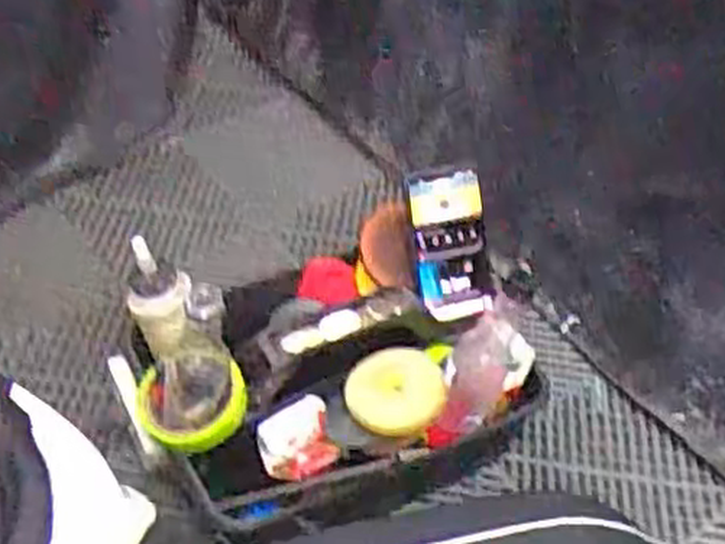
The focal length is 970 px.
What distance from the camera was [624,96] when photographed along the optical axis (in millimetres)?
935

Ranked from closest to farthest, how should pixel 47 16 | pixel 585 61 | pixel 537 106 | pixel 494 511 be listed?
pixel 494 511 → pixel 585 61 → pixel 537 106 → pixel 47 16

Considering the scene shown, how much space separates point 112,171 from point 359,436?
52.9cm

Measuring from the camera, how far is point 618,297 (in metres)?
1.062

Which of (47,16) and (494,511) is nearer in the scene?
(494,511)

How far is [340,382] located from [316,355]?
0.034 m

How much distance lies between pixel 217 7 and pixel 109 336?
0.477 metres

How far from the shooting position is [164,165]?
1296 mm

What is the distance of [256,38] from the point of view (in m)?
1.315

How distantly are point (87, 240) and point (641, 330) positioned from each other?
2.163 feet

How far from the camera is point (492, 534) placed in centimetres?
45.2

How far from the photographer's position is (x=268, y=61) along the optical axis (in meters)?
1.342

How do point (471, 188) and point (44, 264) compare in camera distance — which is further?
point (44, 264)

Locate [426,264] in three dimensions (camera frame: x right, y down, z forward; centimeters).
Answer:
(6.2, -0.8, 94.8)

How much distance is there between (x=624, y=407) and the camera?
108.4 cm

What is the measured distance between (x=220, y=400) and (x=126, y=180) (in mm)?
446

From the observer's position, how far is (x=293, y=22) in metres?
1.252

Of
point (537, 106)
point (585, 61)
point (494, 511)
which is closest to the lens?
point (494, 511)

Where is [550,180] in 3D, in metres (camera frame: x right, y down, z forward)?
(0.206, -0.101, 1.068)

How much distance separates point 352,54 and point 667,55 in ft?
1.574

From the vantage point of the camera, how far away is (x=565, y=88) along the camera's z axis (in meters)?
1.029

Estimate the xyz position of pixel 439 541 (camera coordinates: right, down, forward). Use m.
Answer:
(0.036, 0.125, 0.451)

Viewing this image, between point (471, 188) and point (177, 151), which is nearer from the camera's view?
point (471, 188)
